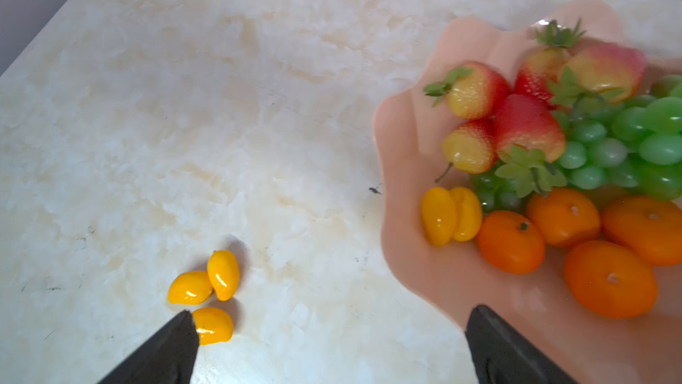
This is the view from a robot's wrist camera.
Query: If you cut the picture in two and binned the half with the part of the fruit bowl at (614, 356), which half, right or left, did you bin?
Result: right
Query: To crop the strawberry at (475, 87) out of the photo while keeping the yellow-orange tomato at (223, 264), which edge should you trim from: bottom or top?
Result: top
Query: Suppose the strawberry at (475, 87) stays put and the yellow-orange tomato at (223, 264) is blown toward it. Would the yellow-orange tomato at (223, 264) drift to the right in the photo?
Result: yes
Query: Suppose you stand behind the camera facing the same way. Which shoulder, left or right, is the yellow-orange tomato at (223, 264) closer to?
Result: left
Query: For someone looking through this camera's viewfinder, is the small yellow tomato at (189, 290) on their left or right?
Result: left
